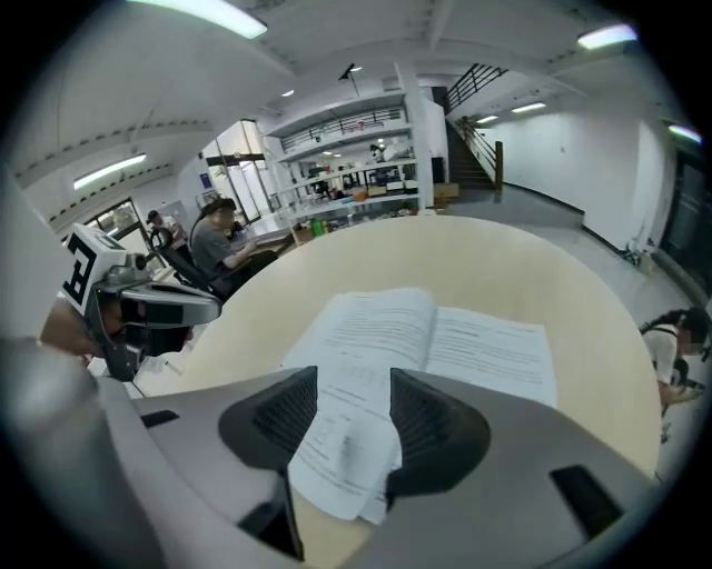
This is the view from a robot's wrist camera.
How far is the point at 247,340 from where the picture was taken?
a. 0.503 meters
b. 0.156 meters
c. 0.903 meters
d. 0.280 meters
d. 0.280 meters
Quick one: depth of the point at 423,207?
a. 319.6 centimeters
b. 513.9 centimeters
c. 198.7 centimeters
c. 198.7 centimeters
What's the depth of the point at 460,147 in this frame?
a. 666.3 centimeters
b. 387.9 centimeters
b. 387.9 centimeters
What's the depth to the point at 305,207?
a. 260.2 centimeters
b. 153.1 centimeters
a. 260.2 centimeters
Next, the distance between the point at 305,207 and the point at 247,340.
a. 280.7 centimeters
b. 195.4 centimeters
a. 280.7 centimeters
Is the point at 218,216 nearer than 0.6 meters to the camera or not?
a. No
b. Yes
a. No
